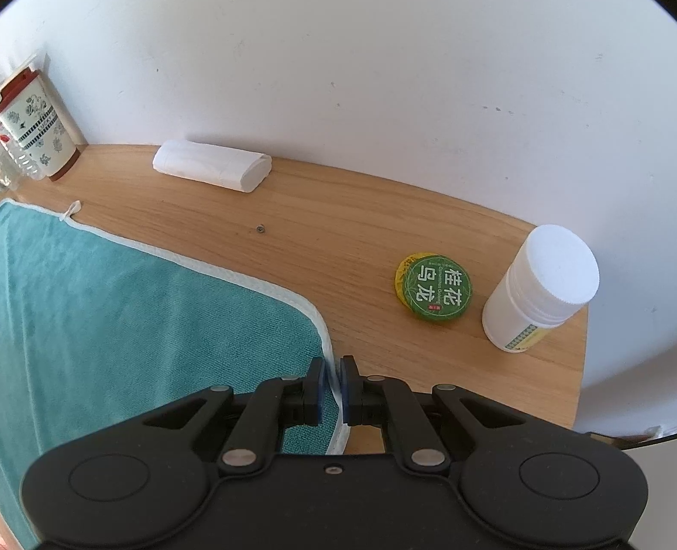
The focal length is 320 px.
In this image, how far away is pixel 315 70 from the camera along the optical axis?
174 mm

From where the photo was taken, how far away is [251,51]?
0.17 meters

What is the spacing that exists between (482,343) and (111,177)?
38.0 centimetres

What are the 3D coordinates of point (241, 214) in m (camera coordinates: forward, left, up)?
(0.218, 0.070, 0.044)

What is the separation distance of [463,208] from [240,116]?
19.1 centimetres

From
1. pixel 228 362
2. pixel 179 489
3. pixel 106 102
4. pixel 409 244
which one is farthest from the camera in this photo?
pixel 106 102

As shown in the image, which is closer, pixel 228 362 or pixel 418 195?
pixel 228 362

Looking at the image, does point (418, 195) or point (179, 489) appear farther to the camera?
point (418, 195)

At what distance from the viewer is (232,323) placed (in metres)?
0.17

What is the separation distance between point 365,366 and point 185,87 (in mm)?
271

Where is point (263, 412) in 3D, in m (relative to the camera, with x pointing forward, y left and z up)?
(0.070, 0.018, -0.033)

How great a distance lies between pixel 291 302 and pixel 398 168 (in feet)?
0.40

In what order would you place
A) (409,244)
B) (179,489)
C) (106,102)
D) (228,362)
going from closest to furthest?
1. (179,489)
2. (228,362)
3. (409,244)
4. (106,102)

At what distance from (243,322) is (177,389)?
57 millimetres

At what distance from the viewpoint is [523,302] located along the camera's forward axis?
0.369 ft

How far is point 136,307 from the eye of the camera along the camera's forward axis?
184 mm

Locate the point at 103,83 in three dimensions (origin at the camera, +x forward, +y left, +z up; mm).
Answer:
(243, 276, 233)

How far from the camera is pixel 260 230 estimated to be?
207mm

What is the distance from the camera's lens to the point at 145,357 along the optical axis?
0.17 metres

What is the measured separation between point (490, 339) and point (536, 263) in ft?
0.21

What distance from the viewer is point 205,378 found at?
157 mm

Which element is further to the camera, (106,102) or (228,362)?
(106,102)

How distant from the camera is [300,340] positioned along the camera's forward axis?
0.537ft
